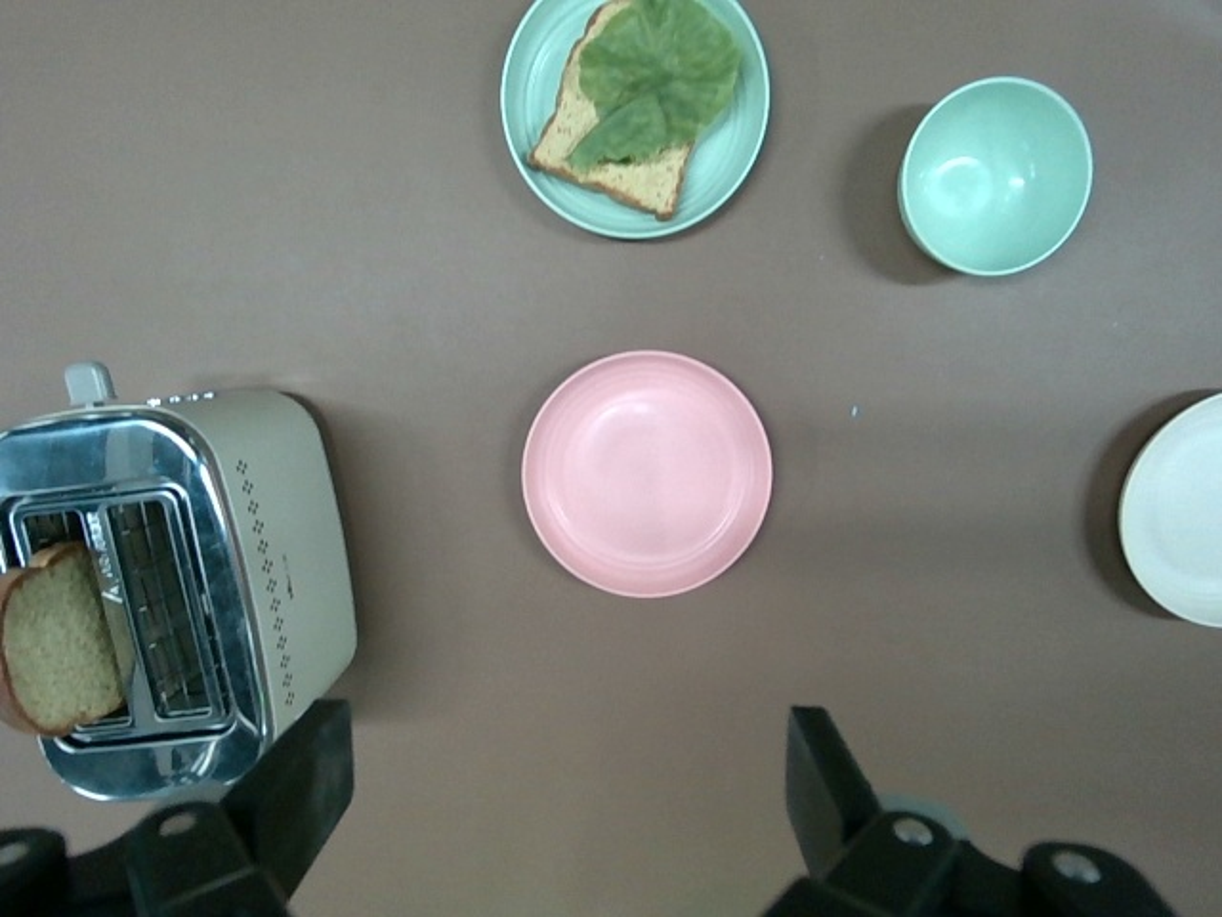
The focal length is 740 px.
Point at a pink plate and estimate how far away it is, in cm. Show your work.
Pixel: (646, 463)
Endpoints: (524, 474), (770, 474)
Span in the image = 770 - 524 = 246 px
Actual span ≈ 20.0 cm
Depth = focal length · actual span / span in the image = 740 · 20.0 / 246 = 60.2 cm
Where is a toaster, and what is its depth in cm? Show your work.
Pixel: (197, 495)
Endpoints: (148, 402), (209, 786)
Span in the image = √((209 - 148)² + (786 - 402)²) = 389 px
Actual span ≈ 25.1 cm
Depth = focal length · actual span / span in the image = 740 · 25.1 / 389 = 47.7 cm
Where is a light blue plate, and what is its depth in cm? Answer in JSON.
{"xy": [541, 67], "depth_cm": 55.5}
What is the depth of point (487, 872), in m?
0.67
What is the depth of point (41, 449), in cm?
43.2
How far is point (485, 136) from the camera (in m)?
0.57
